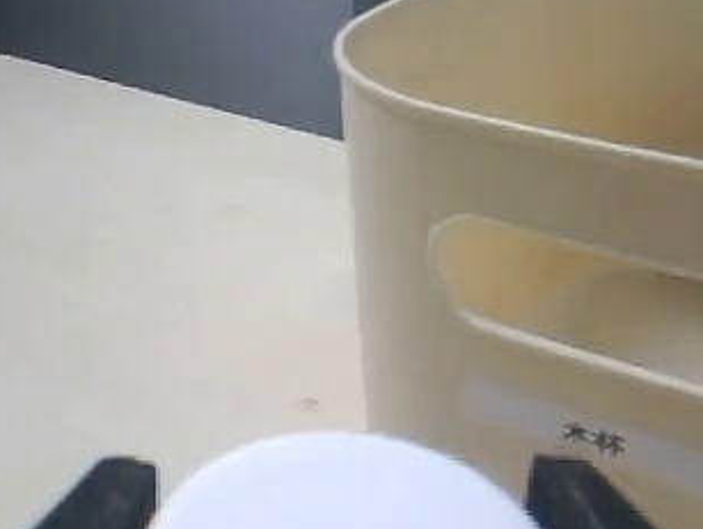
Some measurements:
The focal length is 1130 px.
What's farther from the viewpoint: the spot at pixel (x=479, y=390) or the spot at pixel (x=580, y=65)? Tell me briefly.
The spot at pixel (x=580, y=65), by depth.
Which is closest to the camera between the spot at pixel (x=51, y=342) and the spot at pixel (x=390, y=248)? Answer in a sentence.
The spot at pixel (x=390, y=248) is closer to the camera.
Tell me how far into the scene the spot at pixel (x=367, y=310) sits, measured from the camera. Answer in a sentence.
That's 0.286 metres.
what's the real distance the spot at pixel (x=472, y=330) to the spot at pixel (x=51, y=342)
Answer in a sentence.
It's about 0.219 metres.
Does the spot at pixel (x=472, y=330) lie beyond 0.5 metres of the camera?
no
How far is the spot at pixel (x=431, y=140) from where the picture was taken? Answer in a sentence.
It's 0.237 metres away.
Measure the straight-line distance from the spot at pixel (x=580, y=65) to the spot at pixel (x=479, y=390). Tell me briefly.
Roughly 0.185 metres.
